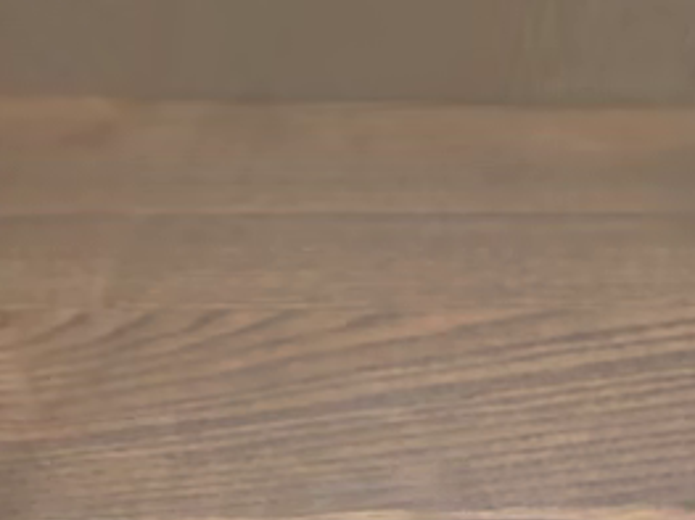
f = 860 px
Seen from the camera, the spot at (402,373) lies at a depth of 371 millimetres.
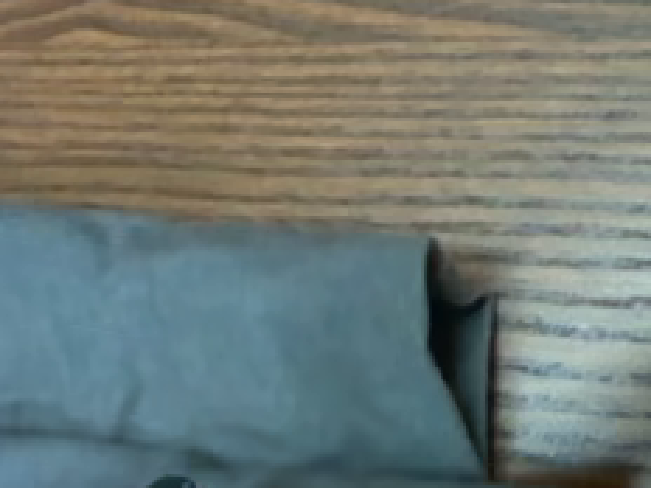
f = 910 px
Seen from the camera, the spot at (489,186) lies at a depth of 134 millimetres.
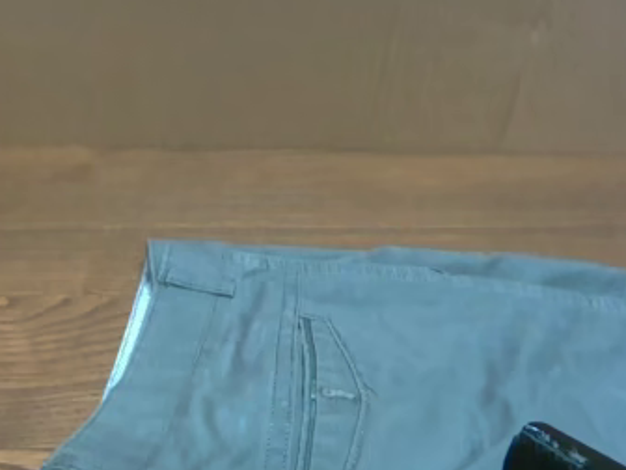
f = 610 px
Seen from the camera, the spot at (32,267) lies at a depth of 395 millimetres.
